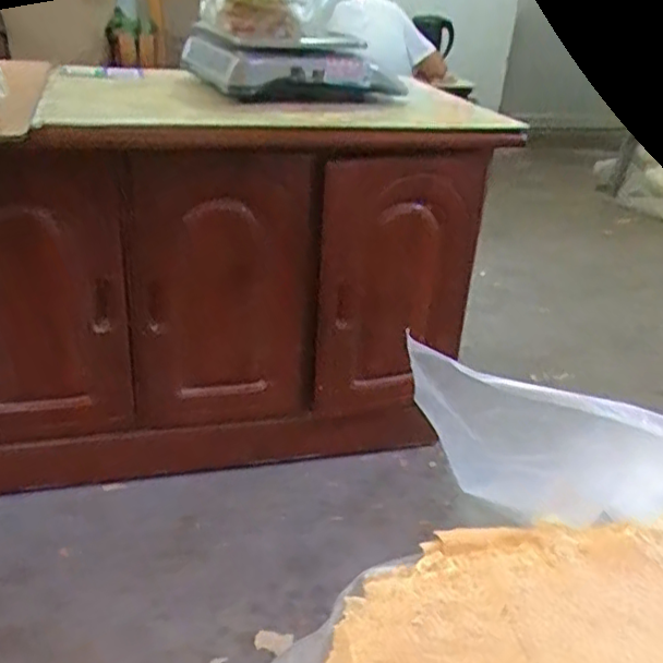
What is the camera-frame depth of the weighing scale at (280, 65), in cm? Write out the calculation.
Edges: (180, 61), (405, 83)
Actual span across the view ≈ 42.7 cm
Span in pixels = √((405 - 180)² + (83 - 61)²) = 226 px
Focal length ≈ 690 px
Depth = focal length · actual span / span in pixels = 690 · 42.7 / 226 = 130.4 cm
